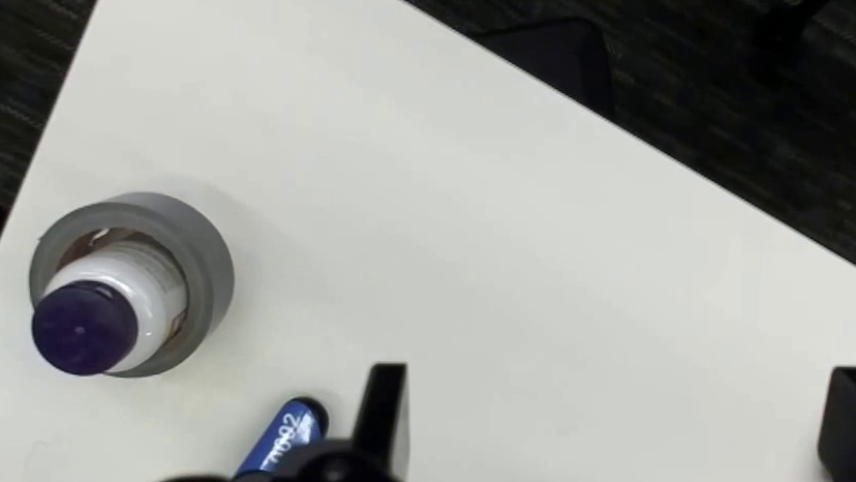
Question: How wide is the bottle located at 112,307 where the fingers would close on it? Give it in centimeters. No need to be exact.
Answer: 9

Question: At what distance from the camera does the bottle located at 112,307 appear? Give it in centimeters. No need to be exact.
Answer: 37

